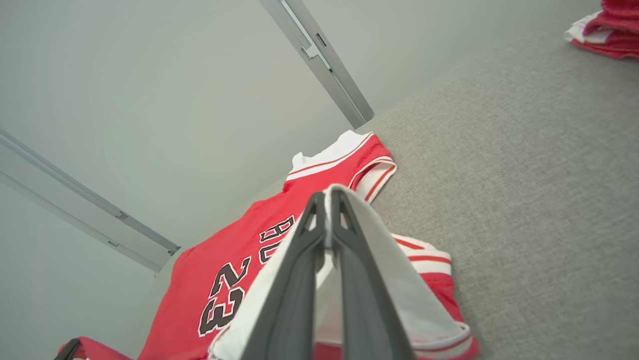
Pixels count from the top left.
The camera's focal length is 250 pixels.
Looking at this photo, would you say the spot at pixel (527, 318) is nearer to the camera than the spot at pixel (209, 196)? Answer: Yes.
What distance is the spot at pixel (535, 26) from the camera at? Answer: 278 mm.
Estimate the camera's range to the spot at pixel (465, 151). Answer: 214 mm.
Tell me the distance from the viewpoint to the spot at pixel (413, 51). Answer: 560 mm.
